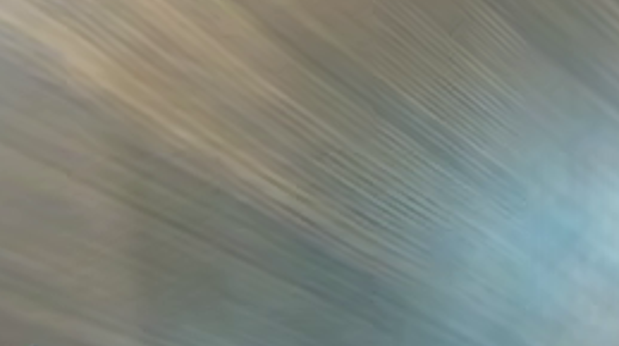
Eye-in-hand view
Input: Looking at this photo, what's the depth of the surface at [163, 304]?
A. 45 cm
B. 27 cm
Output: B. 27 cm
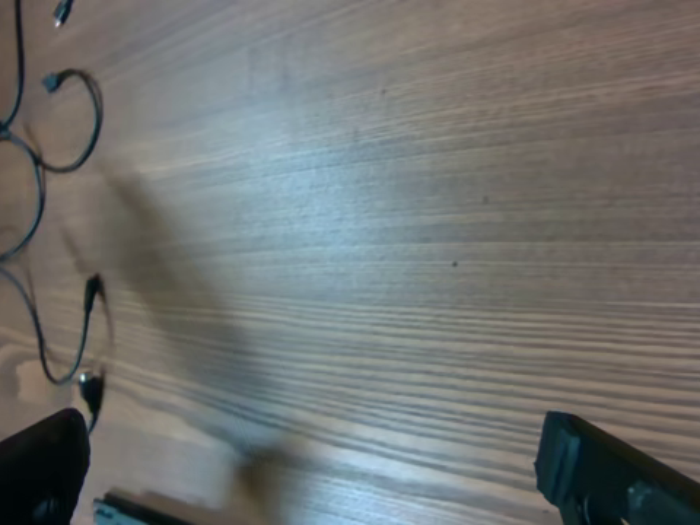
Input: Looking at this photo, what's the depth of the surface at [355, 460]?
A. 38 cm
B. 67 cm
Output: A. 38 cm
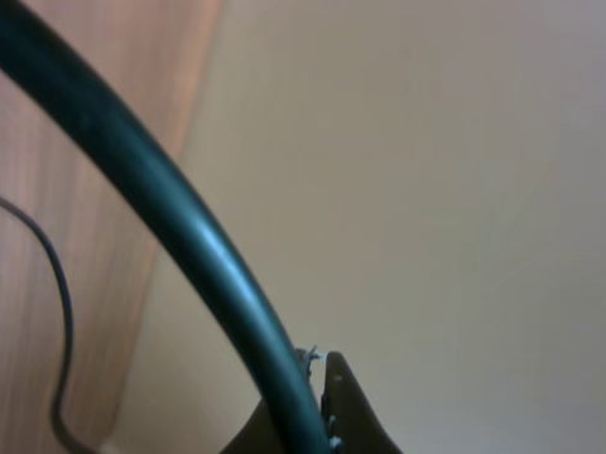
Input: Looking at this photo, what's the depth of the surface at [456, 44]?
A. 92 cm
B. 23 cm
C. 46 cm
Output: C. 46 cm
